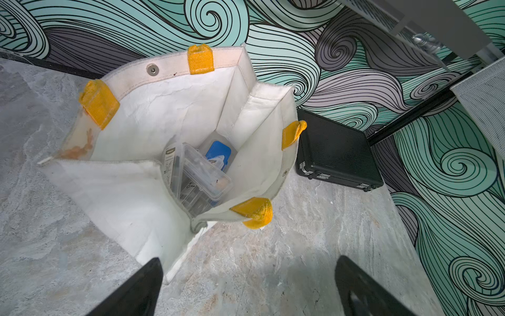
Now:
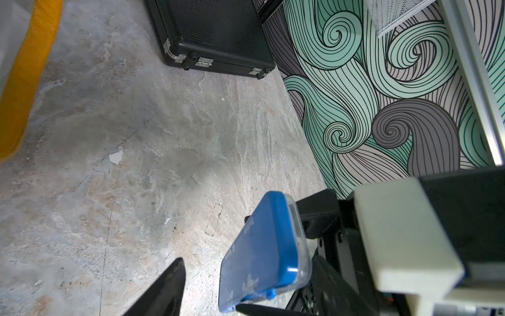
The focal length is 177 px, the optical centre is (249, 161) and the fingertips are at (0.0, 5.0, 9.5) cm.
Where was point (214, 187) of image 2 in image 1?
[315, 274]
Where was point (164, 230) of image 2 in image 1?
[276, 290]
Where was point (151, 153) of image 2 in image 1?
[279, 229]
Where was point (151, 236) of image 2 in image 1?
[268, 289]
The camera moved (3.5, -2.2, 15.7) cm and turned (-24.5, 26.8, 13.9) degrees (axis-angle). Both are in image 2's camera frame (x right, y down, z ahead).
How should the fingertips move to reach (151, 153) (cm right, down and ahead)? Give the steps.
In image 1: (279, 229)
Lens distortion: small
Corrected for the turn = (279, 229) rotated by (24.5, -26.8, -13.9) degrees = (200, 152)
Shift in x = 200 − 151 = 49 px
Pixels from centre = 200 − 249 = -49 px
Depth = (focal length × move right − pixels from centre × move ahead) / shift = (177 × 3.5 − (-49) × 15.7) / 49 = (619.5 − (-769.3)) / 49 = 1388.8 / 49 = 28.3 cm
Right of the camera = (x − centre x) × depth / focal length = (151 − 249) × 28.3 / 177 = -15.7 cm
Down from the camera = (y − centre y) × depth / focal length = (153 − 161) × 28.3 / 177 = -1.3 cm
From the fingertips = (right, down, depth) − fingertips = (-15.7, -1.3, 28.3) − (0.0, 5.0, 9.5) = (-15.7, -6.3, 18.8) cm
Between the fingers? no
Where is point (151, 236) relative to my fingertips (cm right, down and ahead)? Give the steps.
In image 1: (268, 289)
Lens distortion: small
Corrected for the turn = (268, 289) rotated by (24.5, -26.8, -13.9) degrees = (204, 201)
Shift in x = 204 − 151 = 53 px
Pixels from centre = 204 − 249 = -45 px
Depth = (focal length × move right − pixels from centre × move ahead) / shift = (177 × 3.5 − (-45) × 15.7) / 53 = (619.5 − (-706.5)) / 53 = 1326 / 53 = 25.0 cm
Right of the camera ≈ -13.8 cm
Down from the camera ≈ 9.9 cm
From the fingertips = (right, down, depth) − fingertips = (-13.8, 9.9, 25.0) − (0.0, 5.0, 9.5) = (-13.8, 4.9, 15.5) cm
Between the fingers? no
